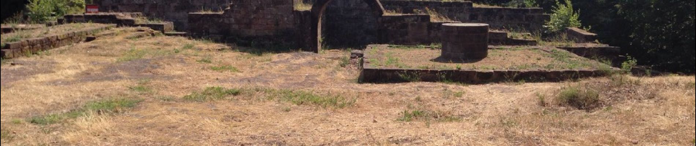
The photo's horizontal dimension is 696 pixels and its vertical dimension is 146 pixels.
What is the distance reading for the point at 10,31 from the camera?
15422 millimetres

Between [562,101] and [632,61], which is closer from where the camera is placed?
[562,101]

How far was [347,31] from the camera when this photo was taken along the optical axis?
18.8 m

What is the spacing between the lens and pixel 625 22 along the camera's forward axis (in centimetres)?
1903

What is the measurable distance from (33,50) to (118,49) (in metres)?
1.74

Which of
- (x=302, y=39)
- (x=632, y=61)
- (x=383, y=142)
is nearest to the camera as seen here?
(x=383, y=142)

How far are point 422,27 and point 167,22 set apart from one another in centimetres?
728

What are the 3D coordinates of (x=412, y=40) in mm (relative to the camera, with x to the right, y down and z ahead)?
(1758, -887, 17188)

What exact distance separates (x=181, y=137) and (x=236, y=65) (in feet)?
21.7

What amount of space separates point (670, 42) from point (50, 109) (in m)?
15.2

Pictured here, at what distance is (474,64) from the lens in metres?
11.7

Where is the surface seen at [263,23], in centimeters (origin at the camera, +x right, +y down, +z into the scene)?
(-230, -136, 1722)

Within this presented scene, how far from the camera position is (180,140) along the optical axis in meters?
6.21

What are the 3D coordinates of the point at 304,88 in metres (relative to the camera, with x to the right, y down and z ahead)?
(-0.66, 0.24, 9.60)

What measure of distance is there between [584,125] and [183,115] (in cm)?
441

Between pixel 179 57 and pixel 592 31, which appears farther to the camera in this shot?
pixel 592 31

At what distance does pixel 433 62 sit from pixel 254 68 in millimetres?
3586

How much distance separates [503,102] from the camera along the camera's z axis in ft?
26.9

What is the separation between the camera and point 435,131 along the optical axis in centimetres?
656

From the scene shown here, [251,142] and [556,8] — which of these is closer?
[251,142]

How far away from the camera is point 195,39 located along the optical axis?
17156mm

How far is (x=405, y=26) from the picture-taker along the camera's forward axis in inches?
674

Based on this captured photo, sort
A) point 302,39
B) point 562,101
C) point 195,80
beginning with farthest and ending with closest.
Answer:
point 302,39 > point 195,80 > point 562,101
